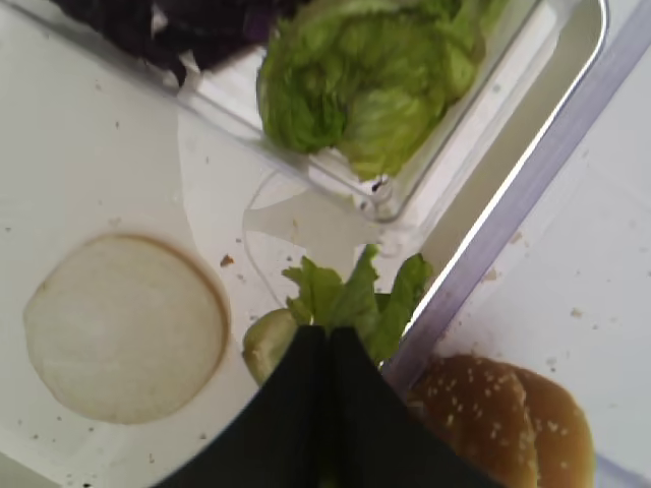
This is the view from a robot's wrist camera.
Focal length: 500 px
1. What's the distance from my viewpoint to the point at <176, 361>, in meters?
0.246
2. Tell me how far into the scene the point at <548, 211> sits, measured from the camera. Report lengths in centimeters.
24.7
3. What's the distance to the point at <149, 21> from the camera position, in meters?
0.205
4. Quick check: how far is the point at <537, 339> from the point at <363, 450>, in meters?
0.215
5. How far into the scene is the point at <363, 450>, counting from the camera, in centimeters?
6.9
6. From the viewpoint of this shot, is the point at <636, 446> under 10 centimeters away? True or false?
false
